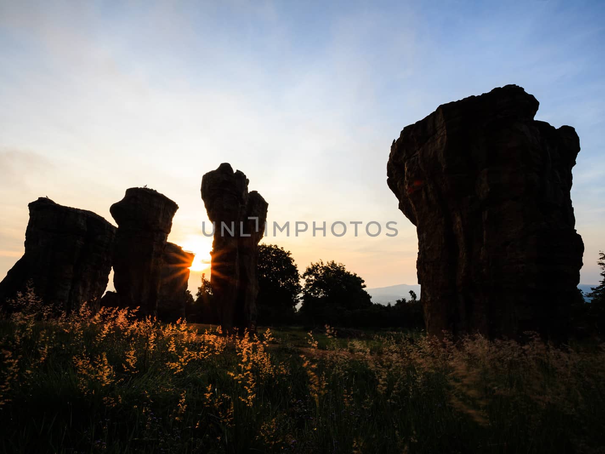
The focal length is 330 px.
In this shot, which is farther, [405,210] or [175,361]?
[405,210]

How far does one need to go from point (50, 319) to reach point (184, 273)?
95.2 feet

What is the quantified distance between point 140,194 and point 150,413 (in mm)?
22291

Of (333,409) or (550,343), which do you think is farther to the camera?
(550,343)

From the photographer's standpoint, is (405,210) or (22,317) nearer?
(22,317)

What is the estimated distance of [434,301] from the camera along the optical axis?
1176 cm

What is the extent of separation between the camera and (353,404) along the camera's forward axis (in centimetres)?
420

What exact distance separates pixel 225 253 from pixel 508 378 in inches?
589

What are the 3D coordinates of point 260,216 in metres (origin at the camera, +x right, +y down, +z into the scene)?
(-2.69, -0.65, 21.45)

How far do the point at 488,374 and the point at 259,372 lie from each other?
373 cm

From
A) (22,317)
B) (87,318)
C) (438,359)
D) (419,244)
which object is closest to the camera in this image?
(438,359)

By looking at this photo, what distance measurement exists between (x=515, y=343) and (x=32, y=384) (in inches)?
330

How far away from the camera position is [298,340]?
18761mm

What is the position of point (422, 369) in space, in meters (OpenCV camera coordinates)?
(1.93, 2.29, 5.39)

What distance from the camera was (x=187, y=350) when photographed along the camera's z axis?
5974 mm

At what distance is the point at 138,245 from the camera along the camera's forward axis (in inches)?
906

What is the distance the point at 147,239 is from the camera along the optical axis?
76.6 feet

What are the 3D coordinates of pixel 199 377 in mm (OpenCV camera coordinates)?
(-1665, 2430, 5377)

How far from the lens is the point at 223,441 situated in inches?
135

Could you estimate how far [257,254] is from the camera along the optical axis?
21.0 metres

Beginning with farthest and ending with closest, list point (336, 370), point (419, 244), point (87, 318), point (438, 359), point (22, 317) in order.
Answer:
point (419, 244)
point (87, 318)
point (22, 317)
point (438, 359)
point (336, 370)

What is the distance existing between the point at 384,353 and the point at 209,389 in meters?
3.85

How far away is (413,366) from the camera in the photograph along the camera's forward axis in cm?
648
